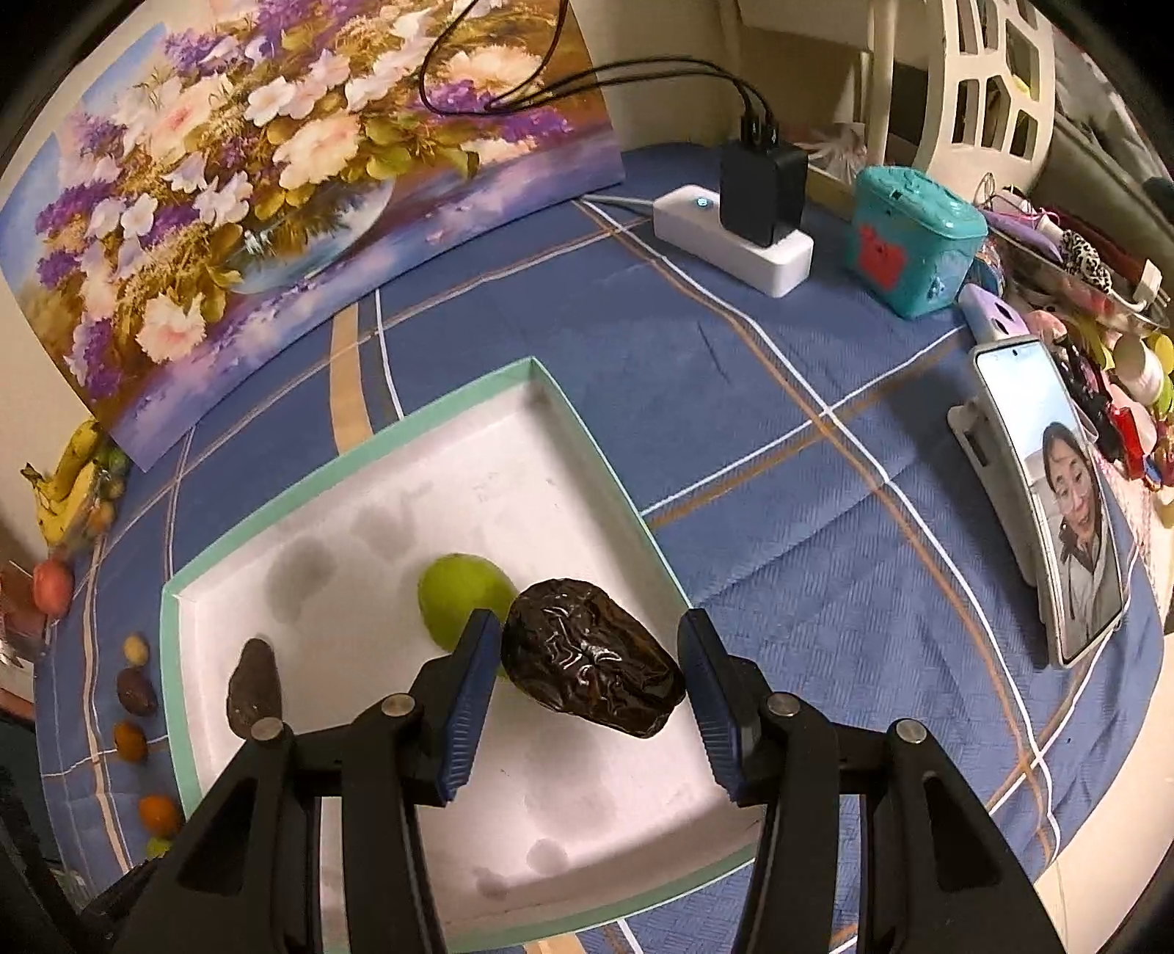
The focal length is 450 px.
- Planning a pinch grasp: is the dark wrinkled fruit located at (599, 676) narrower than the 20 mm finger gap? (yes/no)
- no
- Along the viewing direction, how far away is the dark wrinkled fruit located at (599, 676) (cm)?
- 10.6 cm
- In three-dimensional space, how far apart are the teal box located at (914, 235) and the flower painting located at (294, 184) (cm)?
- 43.7 cm
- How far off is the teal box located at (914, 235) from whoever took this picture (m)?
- 0.174 m
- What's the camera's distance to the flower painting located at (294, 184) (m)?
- 0.232 m
